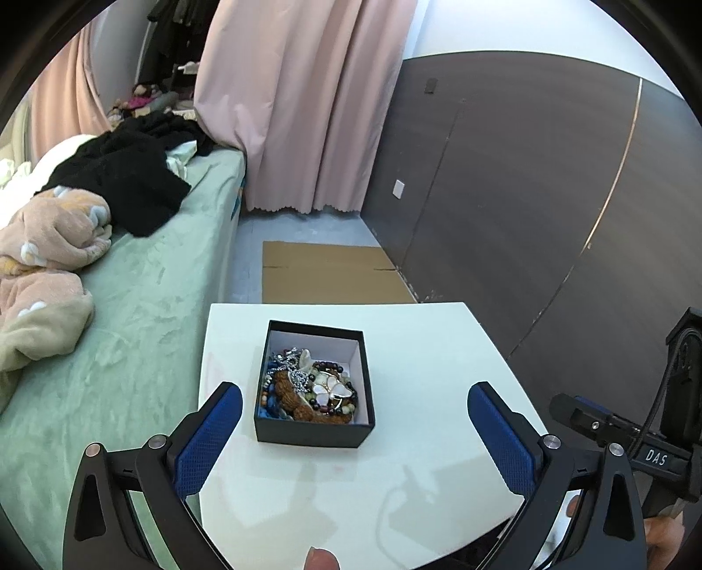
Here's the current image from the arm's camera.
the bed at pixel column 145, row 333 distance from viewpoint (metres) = 0.267
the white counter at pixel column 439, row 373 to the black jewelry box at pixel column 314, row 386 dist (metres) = 0.176
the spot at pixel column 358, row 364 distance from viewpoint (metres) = 0.282
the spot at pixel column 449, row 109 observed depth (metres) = 0.880
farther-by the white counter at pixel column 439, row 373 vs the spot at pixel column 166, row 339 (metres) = 0.067
